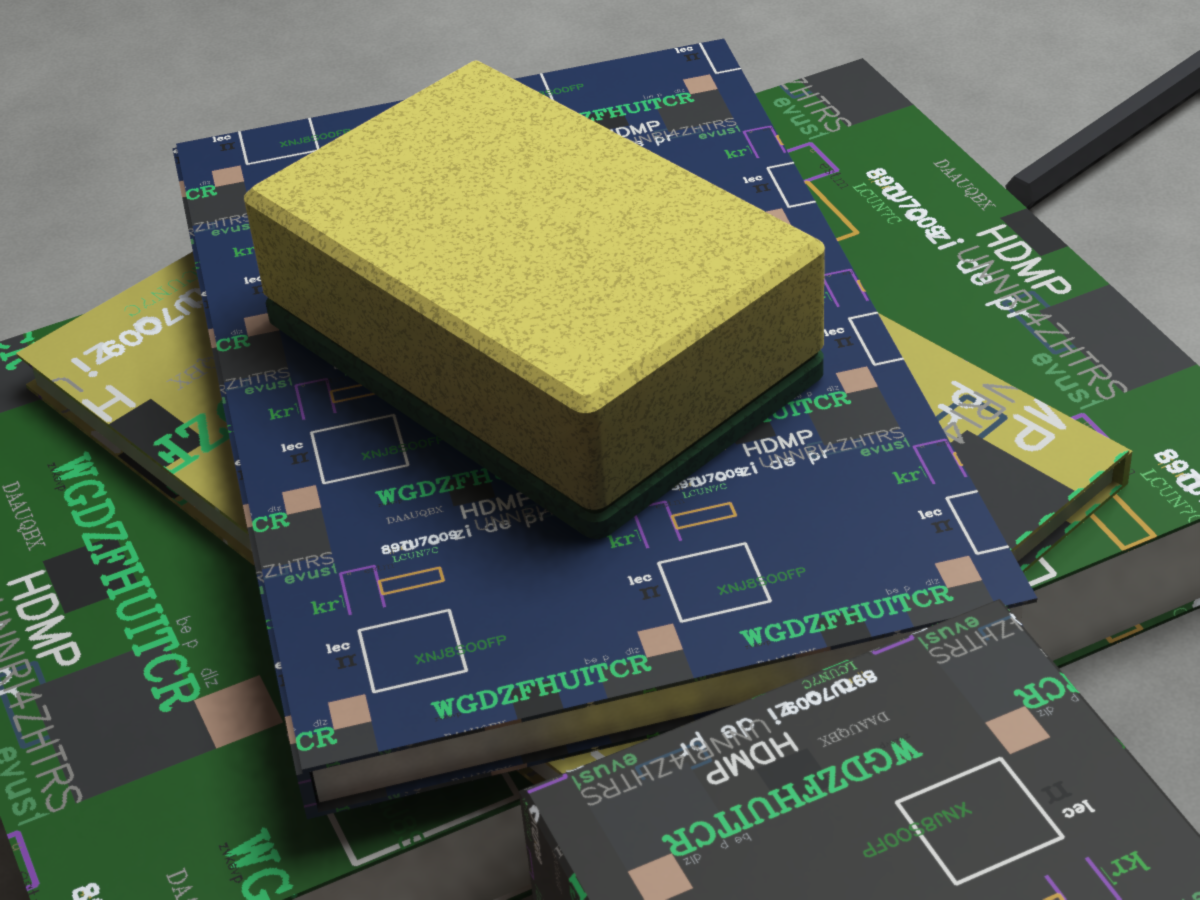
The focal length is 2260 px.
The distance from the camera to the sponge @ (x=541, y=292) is 0.387 meters.
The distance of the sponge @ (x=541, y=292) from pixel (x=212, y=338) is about 0.081 meters.
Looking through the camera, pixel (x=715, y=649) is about 0.367 meters away.
